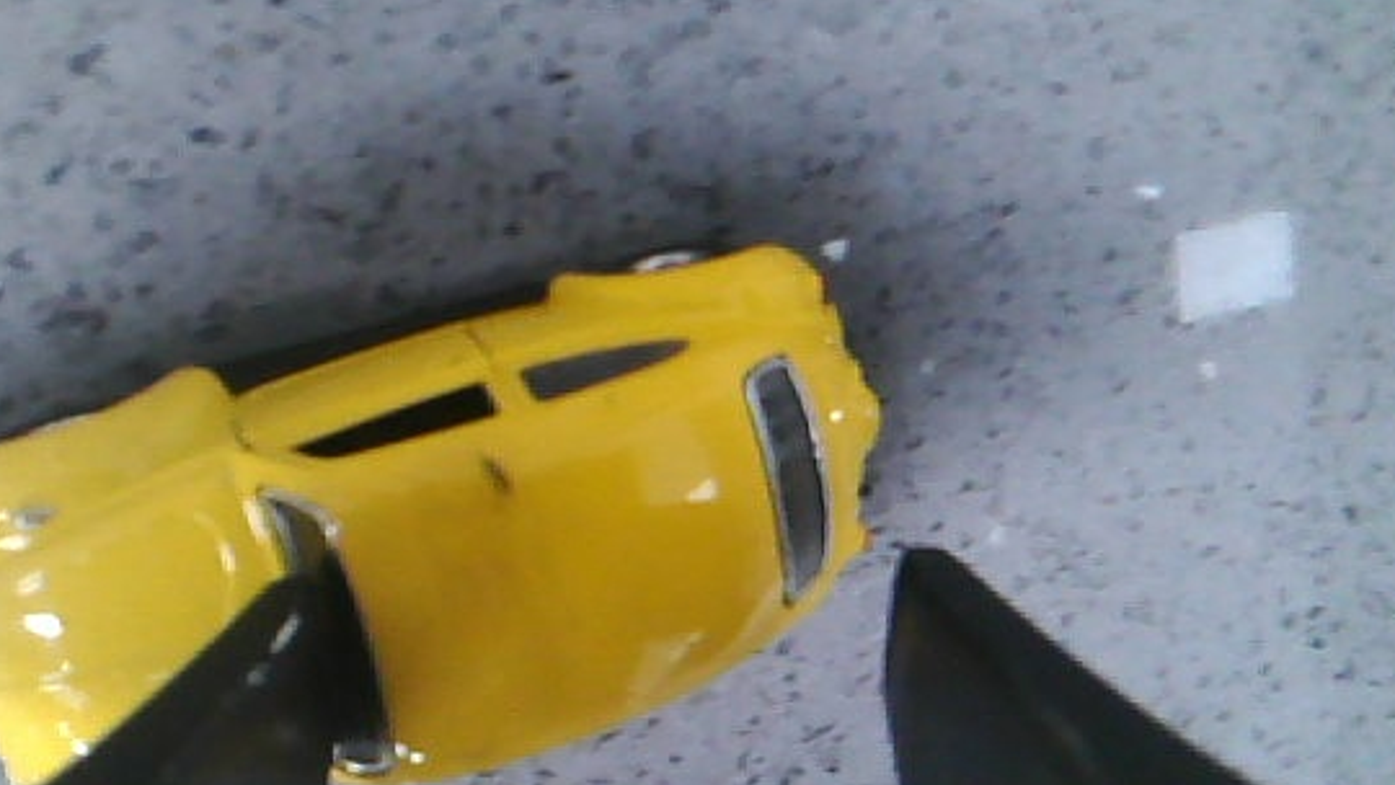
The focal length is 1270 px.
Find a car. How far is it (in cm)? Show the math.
Pixel: (564, 504)
Opposite edges: (369, 346), (475, 770)
Apparent span = √((475 − 369)² + (770 − 346)²) = 437 px
Physical span ≈ 4.1 cm
Distance = focal length × physical span / apparent span = 1270 × 4.1 / 437 = 11.9 cm
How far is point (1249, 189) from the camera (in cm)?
18.4
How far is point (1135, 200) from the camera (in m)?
0.179
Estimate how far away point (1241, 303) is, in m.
0.186
